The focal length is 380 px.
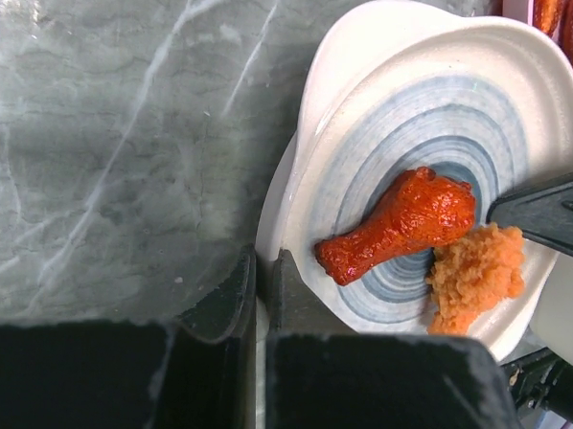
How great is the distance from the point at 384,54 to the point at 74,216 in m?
0.119

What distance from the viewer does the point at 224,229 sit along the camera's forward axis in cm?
16.0

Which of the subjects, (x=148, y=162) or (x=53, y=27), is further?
(x=148, y=162)

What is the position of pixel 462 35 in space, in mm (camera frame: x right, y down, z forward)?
(68, -69, 142)

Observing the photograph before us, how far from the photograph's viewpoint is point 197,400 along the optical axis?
4.8cm

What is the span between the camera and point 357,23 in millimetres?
123

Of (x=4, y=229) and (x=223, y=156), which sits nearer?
(x=4, y=229)

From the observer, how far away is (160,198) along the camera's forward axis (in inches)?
5.55

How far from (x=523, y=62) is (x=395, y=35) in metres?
0.079

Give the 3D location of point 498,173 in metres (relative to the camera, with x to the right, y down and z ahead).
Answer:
(0.111, -0.021, 0.195)

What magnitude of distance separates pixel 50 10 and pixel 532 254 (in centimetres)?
25.7

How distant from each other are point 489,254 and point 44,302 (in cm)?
18.0

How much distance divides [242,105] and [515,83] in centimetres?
12.8

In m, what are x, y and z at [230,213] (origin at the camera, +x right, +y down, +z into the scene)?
(-0.024, -0.001, 0.160)

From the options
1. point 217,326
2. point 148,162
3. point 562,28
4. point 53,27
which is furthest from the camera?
point 562,28

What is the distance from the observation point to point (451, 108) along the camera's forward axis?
0.539ft

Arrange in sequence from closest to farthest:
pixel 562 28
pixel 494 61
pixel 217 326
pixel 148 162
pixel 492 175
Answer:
pixel 217 326, pixel 148 162, pixel 494 61, pixel 492 175, pixel 562 28

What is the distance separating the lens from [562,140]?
194mm

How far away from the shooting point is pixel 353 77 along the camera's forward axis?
12.3 cm

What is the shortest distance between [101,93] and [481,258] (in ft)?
0.551

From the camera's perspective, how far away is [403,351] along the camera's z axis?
0.032 meters

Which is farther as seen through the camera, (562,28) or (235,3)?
(562,28)

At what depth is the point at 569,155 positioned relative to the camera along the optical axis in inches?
7.79
